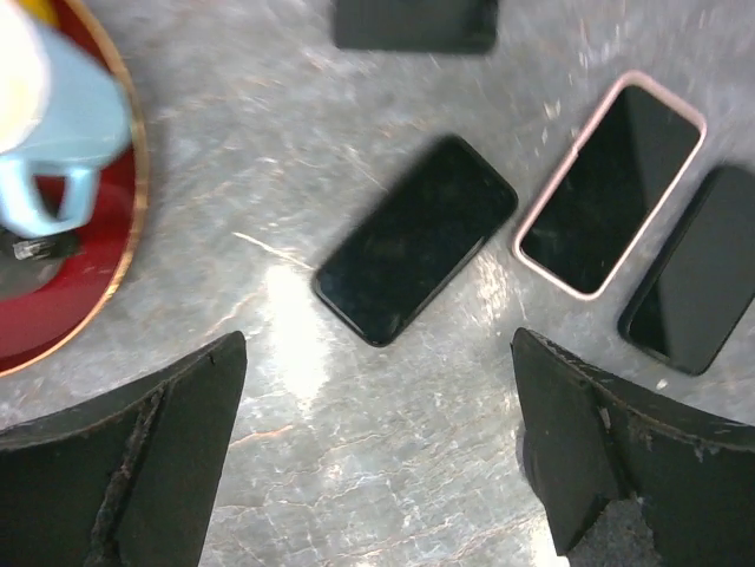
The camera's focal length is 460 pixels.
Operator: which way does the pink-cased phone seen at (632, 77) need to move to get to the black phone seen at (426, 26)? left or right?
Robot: Left
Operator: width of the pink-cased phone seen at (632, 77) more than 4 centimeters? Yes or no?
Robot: Yes
